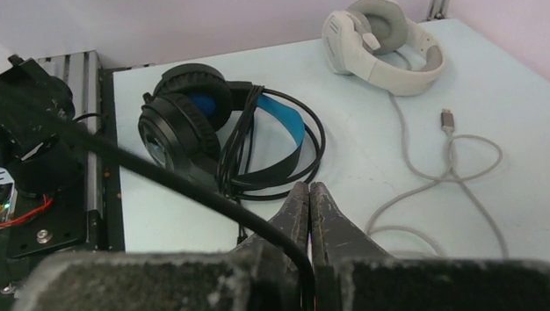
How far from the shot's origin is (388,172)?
476 millimetres

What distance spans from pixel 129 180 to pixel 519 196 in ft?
1.578

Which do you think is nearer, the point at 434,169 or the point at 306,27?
the point at 434,169

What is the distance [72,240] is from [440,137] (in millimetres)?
469

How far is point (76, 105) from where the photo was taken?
58.2 centimetres

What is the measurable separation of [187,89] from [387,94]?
1.030ft

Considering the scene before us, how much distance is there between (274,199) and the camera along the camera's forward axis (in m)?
0.448

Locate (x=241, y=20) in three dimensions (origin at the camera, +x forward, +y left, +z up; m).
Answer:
(0.732, 0.064, 0.261)

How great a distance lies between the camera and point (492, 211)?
1.404 feet

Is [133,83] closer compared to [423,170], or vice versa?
[423,170]

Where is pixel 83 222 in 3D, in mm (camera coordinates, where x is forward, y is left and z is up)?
(425, 204, -71)

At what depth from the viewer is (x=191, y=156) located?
422 mm

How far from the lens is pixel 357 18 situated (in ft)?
1.905

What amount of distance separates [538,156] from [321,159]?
0.991ft

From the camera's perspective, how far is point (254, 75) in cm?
63.5

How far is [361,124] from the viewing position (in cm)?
54.2

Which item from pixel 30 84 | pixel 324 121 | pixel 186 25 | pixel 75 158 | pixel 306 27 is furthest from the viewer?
pixel 306 27

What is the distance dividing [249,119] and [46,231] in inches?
9.57

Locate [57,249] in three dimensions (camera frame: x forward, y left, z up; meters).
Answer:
(0.409, 0.221, -0.096)

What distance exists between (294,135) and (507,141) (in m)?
0.305

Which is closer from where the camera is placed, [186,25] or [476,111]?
[476,111]

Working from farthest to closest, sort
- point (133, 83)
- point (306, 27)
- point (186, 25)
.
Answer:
point (306, 27) → point (186, 25) → point (133, 83)

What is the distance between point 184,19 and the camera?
699mm
